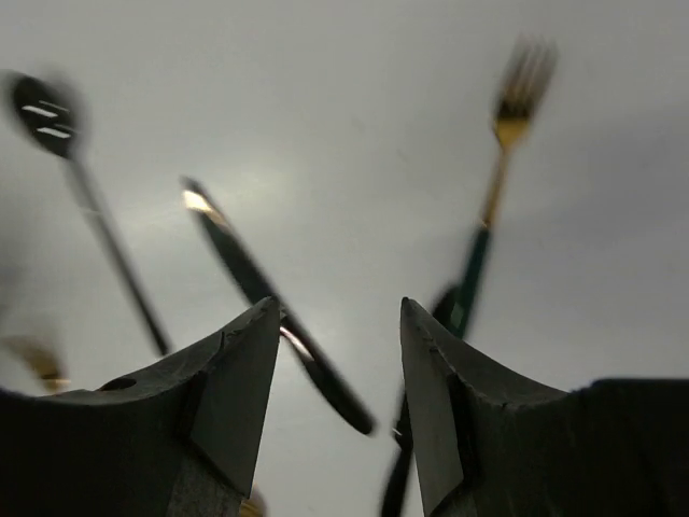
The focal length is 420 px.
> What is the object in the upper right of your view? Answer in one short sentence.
It is a fork.
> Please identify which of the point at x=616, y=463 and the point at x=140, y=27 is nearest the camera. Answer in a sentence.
The nearer one is the point at x=616, y=463.
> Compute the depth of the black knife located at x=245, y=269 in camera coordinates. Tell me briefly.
About 0.292 m from the camera.
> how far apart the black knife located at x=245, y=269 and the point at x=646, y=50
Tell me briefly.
Roughly 0.282 m.
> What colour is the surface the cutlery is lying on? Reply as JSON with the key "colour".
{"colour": "light grey"}
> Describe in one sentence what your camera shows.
Several pieces of cutlery, including a fork, a knife and a slotted spoon, lie spread out on a plain pale surface, with two dark gripper fingers in the foreground.
